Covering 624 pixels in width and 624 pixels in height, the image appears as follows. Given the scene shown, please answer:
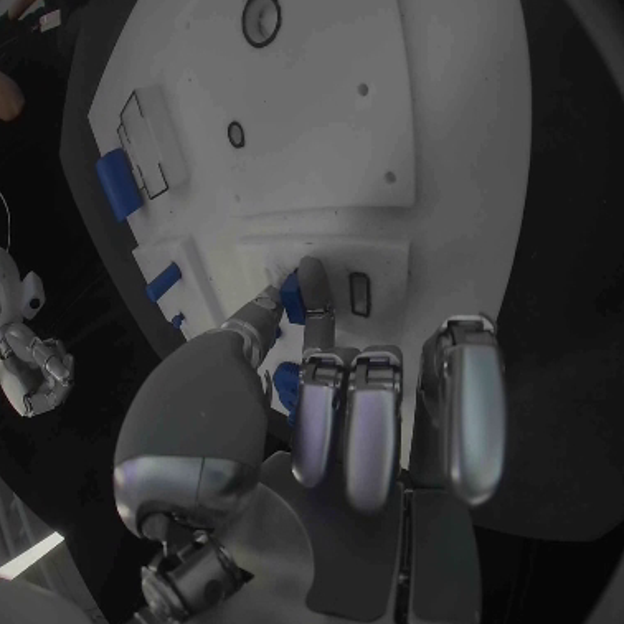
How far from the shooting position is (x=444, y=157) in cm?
7.8

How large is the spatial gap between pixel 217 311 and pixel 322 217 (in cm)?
15.7

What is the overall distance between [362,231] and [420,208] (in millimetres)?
32

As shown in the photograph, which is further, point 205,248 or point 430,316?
point 205,248

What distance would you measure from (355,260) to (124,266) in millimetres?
487

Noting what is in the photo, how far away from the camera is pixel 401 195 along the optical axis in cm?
8.9

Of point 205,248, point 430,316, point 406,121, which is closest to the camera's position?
point 406,121

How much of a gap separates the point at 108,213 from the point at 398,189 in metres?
0.452

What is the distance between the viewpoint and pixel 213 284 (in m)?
0.213

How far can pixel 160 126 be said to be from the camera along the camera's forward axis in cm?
12.0

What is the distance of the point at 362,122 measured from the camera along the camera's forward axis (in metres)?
0.080

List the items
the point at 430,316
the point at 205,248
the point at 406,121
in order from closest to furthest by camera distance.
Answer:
the point at 406,121 → the point at 430,316 → the point at 205,248

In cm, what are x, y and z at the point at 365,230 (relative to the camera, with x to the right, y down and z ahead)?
(2.8, -3.4, 11.4)

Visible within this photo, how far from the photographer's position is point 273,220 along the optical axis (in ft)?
0.455

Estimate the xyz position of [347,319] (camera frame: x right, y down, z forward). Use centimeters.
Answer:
(2.2, 0.4, 14.2)

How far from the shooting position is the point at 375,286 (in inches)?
4.69

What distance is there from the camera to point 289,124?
0.093 m

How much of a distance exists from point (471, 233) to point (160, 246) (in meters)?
0.259

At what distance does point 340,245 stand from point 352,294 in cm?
2.5

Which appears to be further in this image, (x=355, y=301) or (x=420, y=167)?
(x=355, y=301)

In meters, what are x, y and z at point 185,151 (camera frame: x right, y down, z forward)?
(-0.092, -0.099, 0.136)

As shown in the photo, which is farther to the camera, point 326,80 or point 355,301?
point 355,301

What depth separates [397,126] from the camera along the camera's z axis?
0.075 m
